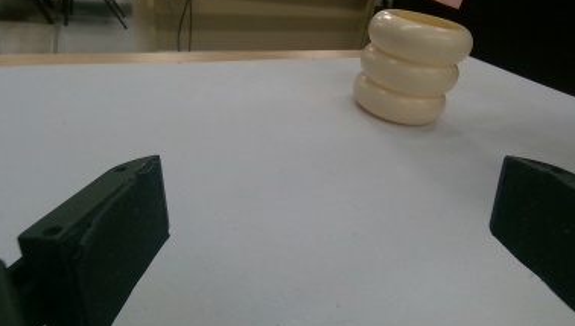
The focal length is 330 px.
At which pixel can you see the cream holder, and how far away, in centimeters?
[412,66], 31.4 centimeters

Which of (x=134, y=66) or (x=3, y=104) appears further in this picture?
(x=134, y=66)

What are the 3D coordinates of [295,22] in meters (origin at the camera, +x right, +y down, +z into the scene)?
(0.044, -0.735, 1.718)

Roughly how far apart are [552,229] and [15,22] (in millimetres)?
3487

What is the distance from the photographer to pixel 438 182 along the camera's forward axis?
0.879 feet

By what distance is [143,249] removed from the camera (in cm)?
7.9

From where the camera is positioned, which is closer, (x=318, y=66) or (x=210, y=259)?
(x=210, y=259)

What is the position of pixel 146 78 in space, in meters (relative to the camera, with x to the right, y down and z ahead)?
(-0.148, -0.089, 0.350)

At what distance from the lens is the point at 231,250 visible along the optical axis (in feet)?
0.598

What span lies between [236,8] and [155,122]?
1.433m

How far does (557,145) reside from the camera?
0.369 metres

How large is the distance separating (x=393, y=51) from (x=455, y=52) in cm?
5.6

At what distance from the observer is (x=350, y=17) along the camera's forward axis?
6.187 ft

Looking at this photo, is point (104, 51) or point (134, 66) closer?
point (134, 66)

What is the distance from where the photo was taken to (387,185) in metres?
0.253

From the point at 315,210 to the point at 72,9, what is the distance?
3723 mm

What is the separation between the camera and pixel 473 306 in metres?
0.173

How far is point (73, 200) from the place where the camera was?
67mm
